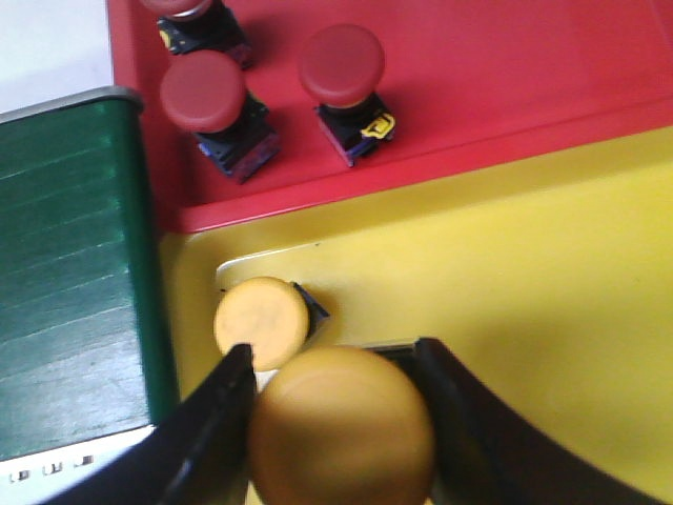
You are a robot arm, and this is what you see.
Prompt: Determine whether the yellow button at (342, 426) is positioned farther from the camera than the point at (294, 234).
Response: no

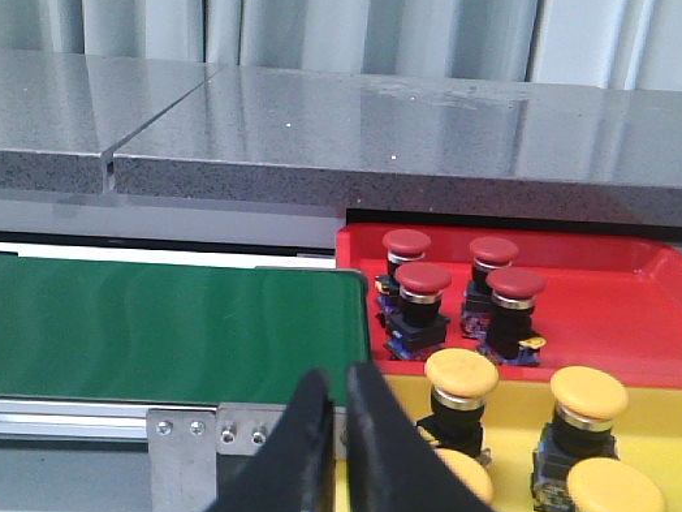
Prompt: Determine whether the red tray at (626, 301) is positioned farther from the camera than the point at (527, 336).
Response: yes

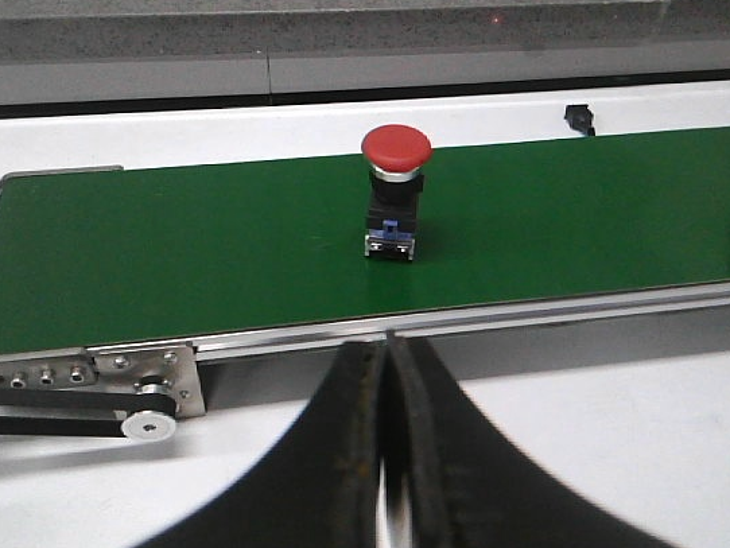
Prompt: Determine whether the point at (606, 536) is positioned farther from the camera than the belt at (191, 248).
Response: no

